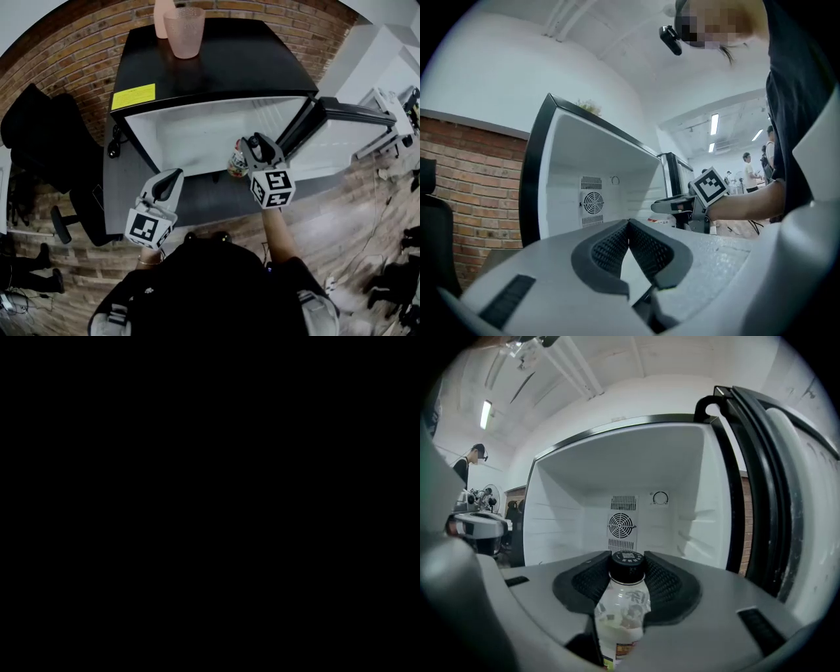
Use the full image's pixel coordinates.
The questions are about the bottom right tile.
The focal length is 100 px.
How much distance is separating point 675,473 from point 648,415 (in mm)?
127

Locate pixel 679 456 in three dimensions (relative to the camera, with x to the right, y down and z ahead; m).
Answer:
(0.084, -0.077, 0.146)

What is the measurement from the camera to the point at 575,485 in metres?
0.324

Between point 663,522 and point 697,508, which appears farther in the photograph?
point 663,522

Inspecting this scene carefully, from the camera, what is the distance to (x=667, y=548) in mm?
270

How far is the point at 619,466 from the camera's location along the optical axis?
0.684ft

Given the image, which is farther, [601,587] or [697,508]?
[697,508]

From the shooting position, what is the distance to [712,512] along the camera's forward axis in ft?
0.307

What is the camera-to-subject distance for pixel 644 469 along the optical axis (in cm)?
21.0

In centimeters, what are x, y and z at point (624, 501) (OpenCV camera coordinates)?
(-1.6, -0.5, 33.4)

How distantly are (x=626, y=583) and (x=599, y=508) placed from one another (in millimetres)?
300

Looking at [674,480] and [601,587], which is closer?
[601,587]

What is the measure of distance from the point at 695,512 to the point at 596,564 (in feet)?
0.507

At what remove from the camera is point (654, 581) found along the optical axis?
77mm

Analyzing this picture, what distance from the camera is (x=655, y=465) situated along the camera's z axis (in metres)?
0.189

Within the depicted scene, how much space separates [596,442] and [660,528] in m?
0.271

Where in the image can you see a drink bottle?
(622, 611)

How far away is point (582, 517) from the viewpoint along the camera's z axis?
1.210 feet
